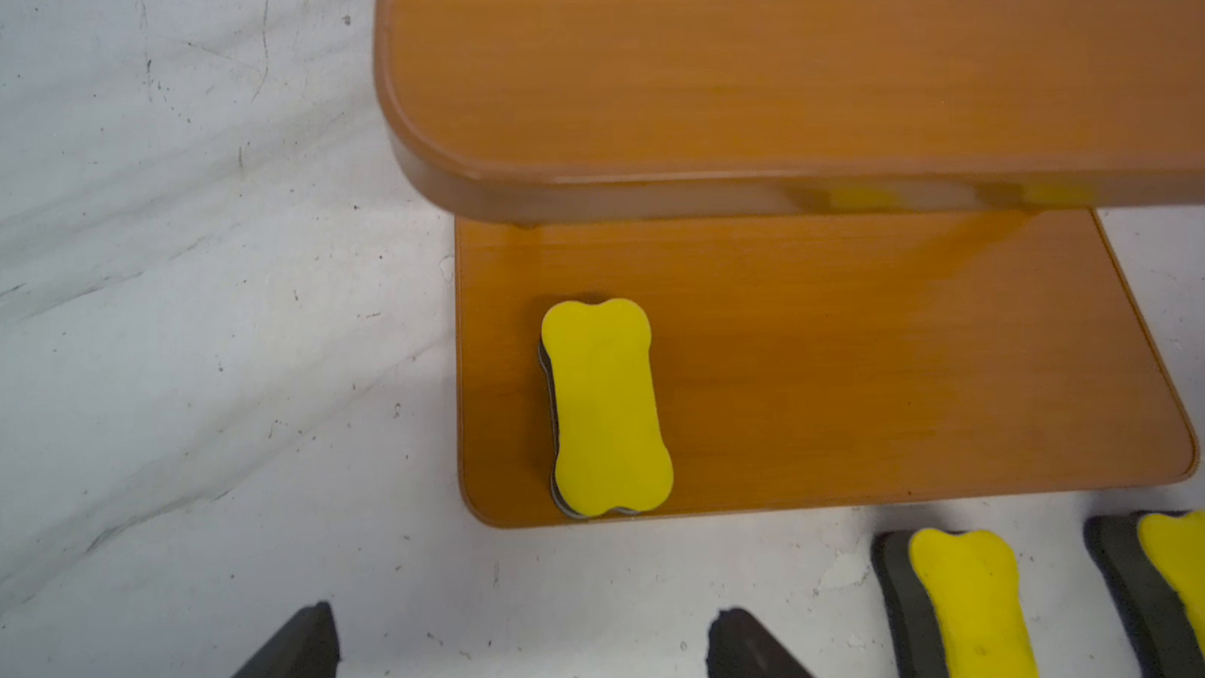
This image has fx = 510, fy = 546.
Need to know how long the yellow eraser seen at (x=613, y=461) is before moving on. Approximately 6.8 centimeters.
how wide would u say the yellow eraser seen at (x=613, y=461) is 3.6 centimeters, roughly.
